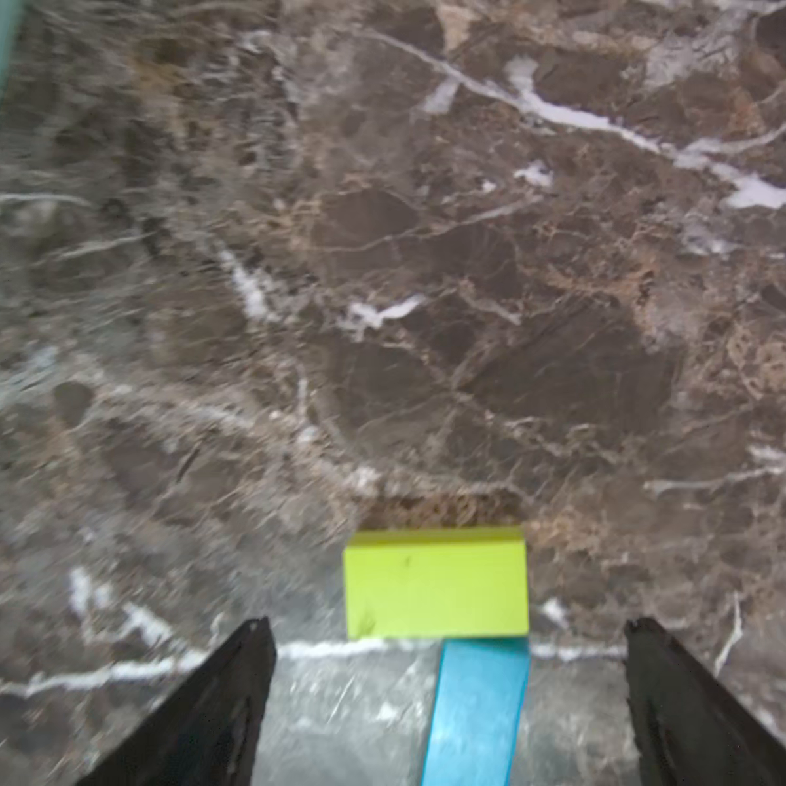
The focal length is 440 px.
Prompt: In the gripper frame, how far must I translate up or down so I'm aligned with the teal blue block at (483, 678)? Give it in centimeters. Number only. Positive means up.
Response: -5.6

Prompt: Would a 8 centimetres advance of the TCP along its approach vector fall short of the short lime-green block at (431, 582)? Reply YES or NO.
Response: NO

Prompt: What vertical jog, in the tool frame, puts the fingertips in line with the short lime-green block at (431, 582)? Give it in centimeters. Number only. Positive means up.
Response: -2.9

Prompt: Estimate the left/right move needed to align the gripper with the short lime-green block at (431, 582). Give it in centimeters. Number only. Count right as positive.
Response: -0.6

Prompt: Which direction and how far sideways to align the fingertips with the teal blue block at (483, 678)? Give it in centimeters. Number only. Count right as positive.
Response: 1.1

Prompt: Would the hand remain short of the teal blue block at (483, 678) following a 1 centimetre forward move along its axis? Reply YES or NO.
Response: YES

